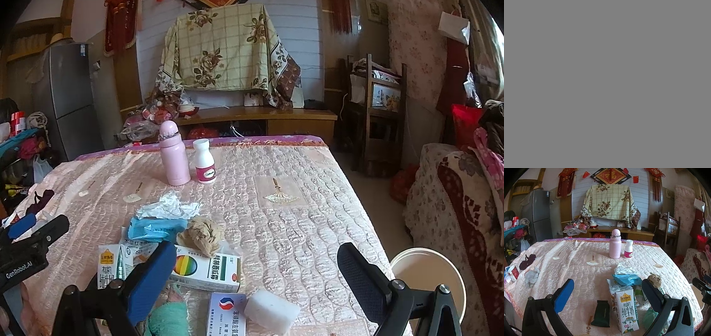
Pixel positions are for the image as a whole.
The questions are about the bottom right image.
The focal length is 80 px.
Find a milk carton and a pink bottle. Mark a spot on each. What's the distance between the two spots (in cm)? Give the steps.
Milk carton: at (627, 310), depth ≈ 15.4 cm
Pink bottle: at (614, 244), depth ≈ 42.2 cm
Offset across the image ≈ 19.4 cm
Depth offset = 42.2 − 15.4 = 26.8 cm
Total distance = √(offset across the image² + depth offset²) = √(19.4² + 26.8²) = 33.1 cm
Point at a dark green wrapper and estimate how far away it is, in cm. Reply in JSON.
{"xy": [601, 313], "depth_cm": 17.7}
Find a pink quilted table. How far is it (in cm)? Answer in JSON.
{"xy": [576, 266], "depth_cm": 39.8}
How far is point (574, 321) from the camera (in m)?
0.163
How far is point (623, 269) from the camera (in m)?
0.332
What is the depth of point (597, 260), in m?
0.453
